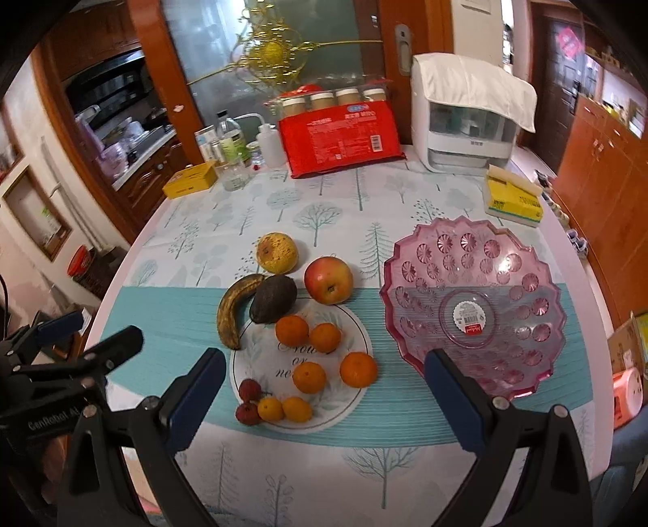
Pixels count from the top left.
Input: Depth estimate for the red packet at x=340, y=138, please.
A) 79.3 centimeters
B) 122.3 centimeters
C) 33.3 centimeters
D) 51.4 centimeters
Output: D) 51.4 centimeters
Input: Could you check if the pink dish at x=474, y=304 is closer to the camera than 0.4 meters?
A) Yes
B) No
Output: A) Yes
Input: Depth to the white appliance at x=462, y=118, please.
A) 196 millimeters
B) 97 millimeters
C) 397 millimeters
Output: C) 397 millimeters
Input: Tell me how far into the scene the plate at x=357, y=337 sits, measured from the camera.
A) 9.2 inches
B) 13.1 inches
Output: B) 13.1 inches
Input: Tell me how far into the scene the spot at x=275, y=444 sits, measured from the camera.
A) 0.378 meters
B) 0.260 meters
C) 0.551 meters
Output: B) 0.260 meters
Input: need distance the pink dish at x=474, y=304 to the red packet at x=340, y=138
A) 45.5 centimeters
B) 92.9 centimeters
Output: A) 45.5 centimeters
